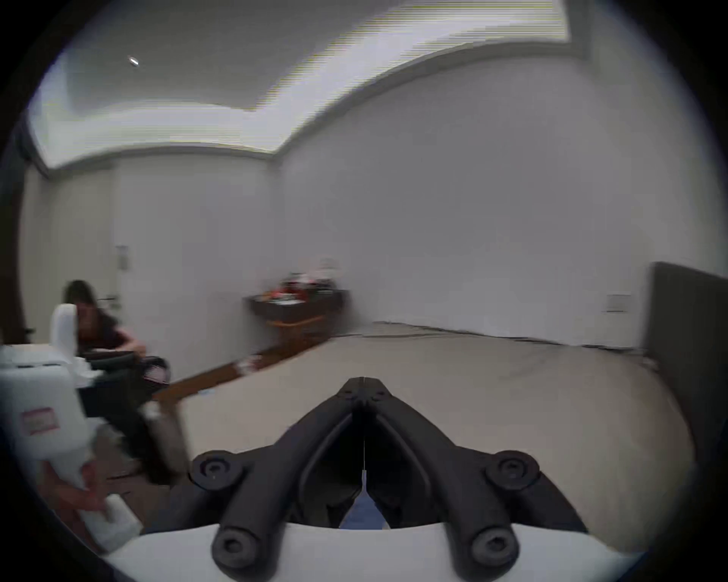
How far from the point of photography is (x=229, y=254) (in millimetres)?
1942

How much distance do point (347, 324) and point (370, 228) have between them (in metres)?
0.910

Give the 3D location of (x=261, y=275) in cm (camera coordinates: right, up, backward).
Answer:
(-113.2, 17.6, -219.8)

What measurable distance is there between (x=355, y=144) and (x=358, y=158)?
0.456ft

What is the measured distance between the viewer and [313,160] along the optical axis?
6.083ft

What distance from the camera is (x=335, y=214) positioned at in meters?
1.811

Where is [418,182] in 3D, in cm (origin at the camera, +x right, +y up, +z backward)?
(35.7, 72.0, -128.3)

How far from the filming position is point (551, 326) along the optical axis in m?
0.917

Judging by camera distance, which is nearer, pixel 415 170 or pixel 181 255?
pixel 415 170

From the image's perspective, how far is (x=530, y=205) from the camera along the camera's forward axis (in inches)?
34.81

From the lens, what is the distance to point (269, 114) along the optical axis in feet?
4.999

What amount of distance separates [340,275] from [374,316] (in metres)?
0.481

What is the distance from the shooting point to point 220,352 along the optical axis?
1.859 m

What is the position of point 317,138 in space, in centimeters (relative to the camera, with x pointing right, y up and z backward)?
(-45.8, 152.6, -176.2)

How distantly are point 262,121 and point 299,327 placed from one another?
2.066 m

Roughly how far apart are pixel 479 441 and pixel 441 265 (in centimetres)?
105.0

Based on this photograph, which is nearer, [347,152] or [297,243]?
[347,152]

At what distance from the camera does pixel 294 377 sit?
98.7 cm

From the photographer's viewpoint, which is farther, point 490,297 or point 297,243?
point 297,243

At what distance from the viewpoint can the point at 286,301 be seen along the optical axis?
5.294ft

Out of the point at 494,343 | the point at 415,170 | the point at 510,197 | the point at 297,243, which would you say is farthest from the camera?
the point at 297,243

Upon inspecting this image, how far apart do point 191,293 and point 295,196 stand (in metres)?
1.486

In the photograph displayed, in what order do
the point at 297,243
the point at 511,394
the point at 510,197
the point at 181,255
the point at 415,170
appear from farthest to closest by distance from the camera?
the point at 297,243
the point at 181,255
the point at 415,170
the point at 510,197
the point at 511,394
